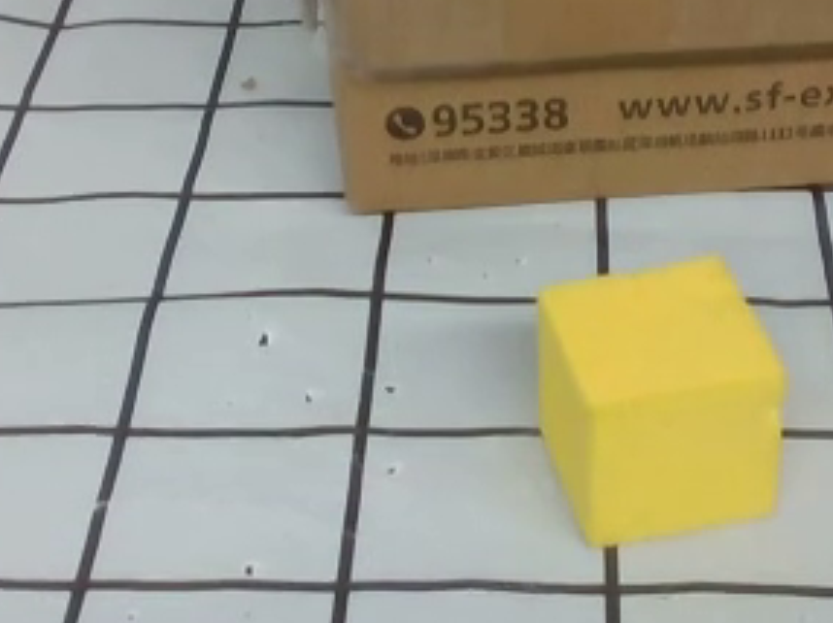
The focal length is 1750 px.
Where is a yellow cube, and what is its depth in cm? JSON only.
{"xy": [659, 400], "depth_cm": 29.9}
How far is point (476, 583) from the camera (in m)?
0.314
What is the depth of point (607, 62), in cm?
37.1
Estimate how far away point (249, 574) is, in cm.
31.9
